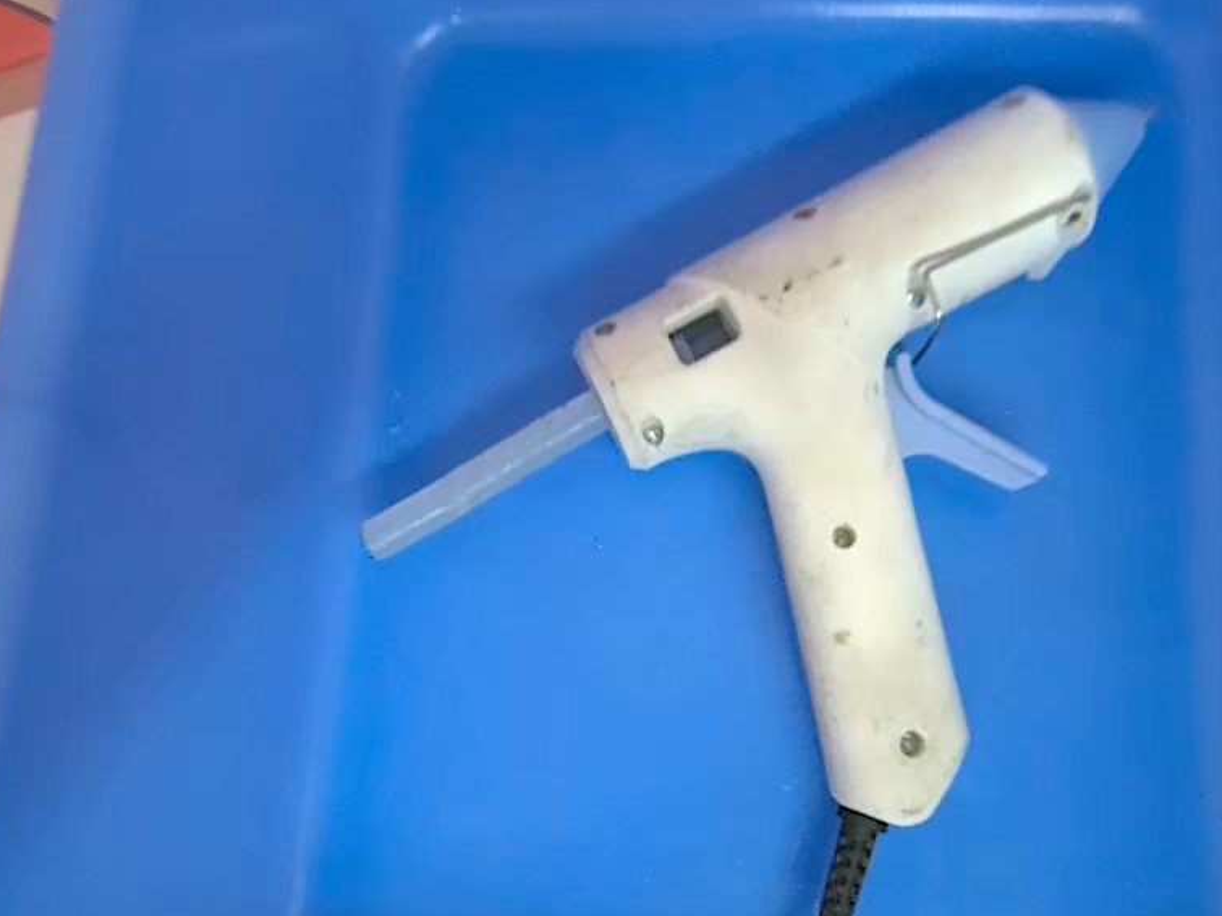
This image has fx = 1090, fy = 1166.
Question: Planning a pinch grasp on the handle at (x=827, y=462): how wide is it, in centimeters?
Answer: 3

Question: Estimate the distance from the camera to the small white glue gun at (x=740, y=361). Give it in centimeters.
Answer: 28

